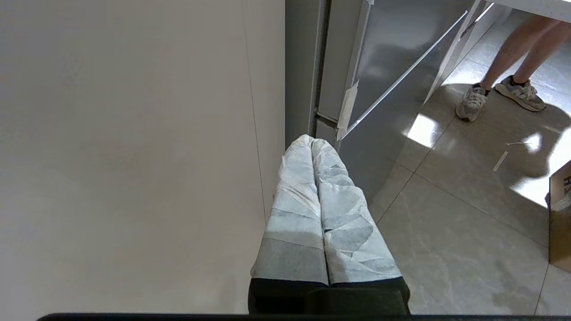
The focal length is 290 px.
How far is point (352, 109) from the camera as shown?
0.533 meters

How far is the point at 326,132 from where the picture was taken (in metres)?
0.549

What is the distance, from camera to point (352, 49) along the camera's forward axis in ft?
1.381

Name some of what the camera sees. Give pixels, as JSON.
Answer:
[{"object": "beige cabinet wall", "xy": [134, 156]}]

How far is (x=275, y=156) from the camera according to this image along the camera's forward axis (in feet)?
1.869
